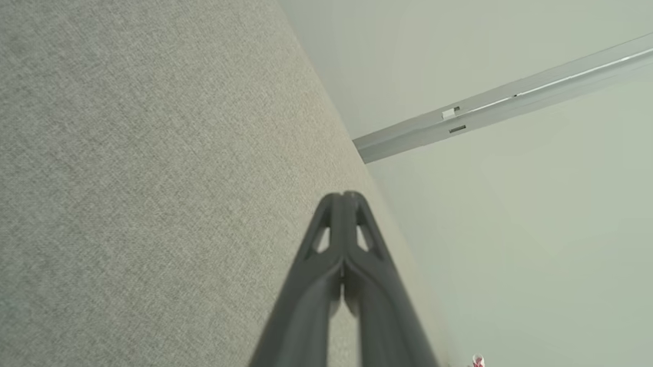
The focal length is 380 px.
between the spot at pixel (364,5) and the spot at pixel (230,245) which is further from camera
The spot at pixel (364,5).
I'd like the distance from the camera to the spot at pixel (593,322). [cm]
102 centimeters.
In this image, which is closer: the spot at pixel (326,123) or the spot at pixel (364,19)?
The spot at pixel (326,123).
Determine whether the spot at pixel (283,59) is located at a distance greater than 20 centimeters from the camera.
Yes.
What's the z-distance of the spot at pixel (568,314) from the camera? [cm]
102 centimeters.
